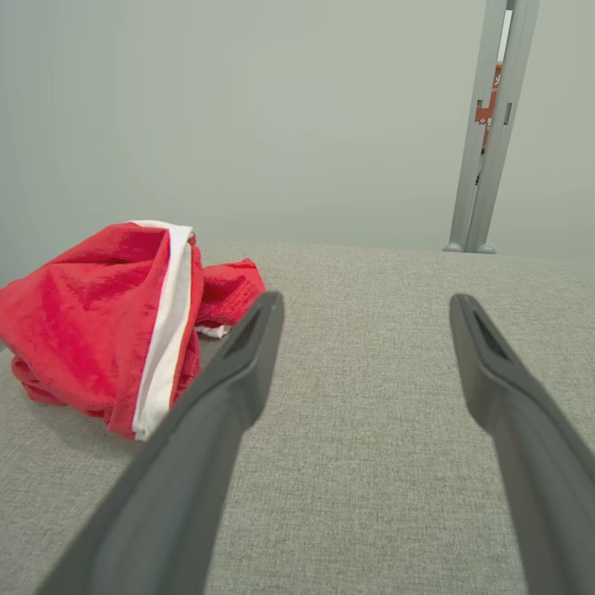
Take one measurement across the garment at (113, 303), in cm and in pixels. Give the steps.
Actual size ≈ 14.3 cm
Endpoints: (37, 401), (175, 225)
Size in the image = √((175 - 37)² + (401 - 225)²) = 224 px
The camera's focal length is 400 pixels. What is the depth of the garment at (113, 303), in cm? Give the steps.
Depth = focal length × actual size / size in the image = 400 × 14.3 / 224 = 25.5 cm
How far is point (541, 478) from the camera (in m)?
0.06
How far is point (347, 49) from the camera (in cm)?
63.1
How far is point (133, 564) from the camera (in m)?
0.05
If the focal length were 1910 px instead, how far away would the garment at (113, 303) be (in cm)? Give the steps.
Depth = focal length × actual size / size in the image = 1910 × 14.3 / 224 = 121.9 cm
